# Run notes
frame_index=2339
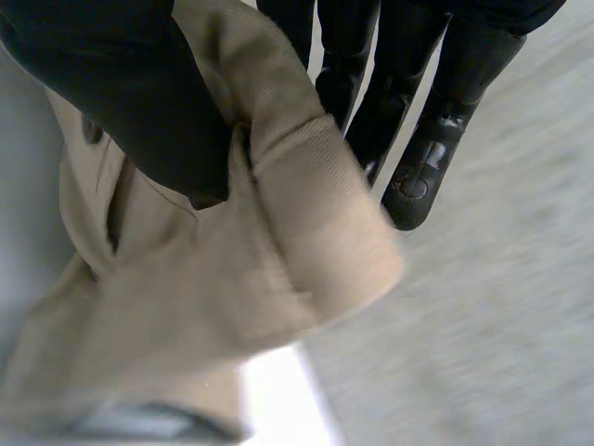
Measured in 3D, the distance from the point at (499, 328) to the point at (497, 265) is 8.4cm.
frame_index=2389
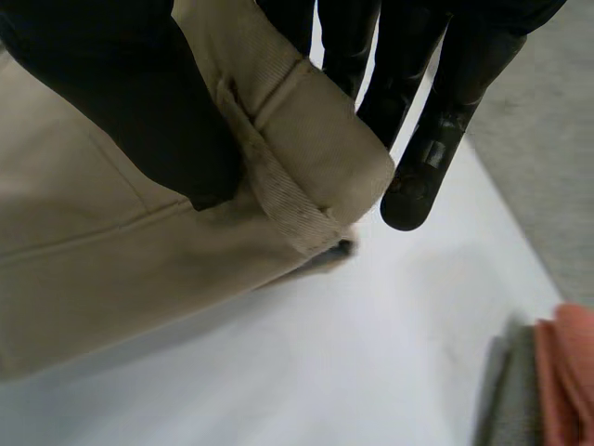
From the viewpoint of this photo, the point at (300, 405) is 20.4cm away.
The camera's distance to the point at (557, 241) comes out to 57.7cm.
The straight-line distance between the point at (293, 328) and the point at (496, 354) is 25.4cm.
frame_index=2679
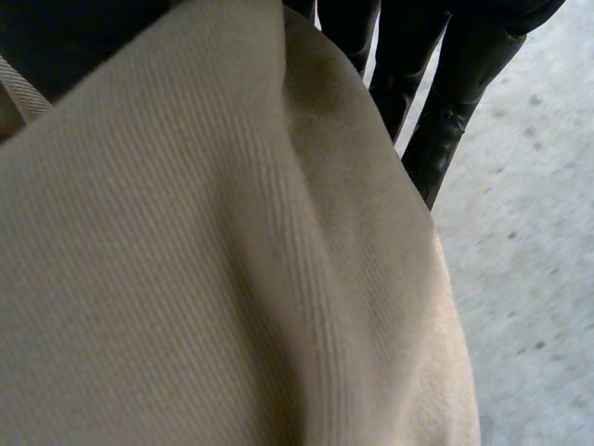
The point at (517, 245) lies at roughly 45.5cm from the camera.
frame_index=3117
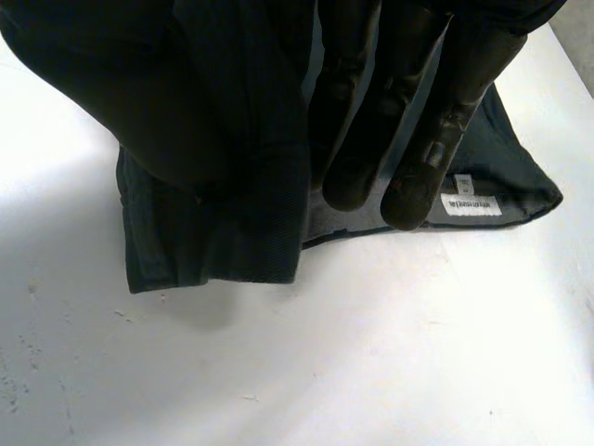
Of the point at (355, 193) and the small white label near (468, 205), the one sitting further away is the small white label near (468, 205).
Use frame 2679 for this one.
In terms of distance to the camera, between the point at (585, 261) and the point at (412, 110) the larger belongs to the point at (412, 110).
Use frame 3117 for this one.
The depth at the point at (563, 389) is 26.6cm.
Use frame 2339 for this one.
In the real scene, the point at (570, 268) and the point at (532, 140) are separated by 18.5cm, point to point.
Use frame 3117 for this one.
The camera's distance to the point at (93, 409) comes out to 12.3cm.
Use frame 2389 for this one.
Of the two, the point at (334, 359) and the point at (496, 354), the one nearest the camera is the point at (334, 359).
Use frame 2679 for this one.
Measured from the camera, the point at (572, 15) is 58.1cm away.
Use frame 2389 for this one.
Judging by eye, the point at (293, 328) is 22.4cm from the camera.
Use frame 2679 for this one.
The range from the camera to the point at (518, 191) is 48.2cm.
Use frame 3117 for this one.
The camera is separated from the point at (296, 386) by 16.3cm.
